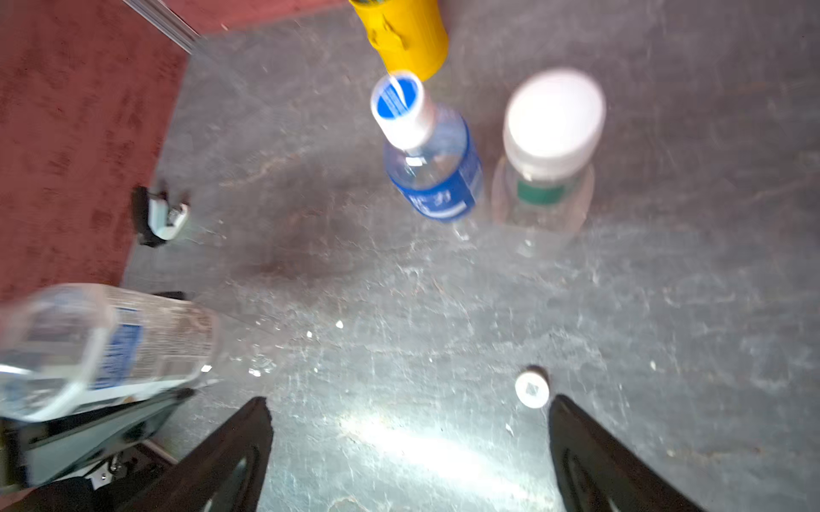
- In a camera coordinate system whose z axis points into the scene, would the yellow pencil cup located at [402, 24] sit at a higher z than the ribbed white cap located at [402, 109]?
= yes
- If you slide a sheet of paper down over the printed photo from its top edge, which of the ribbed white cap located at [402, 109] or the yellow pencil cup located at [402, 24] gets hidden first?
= the yellow pencil cup
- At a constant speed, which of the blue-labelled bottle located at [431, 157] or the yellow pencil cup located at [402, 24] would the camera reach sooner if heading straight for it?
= the blue-labelled bottle
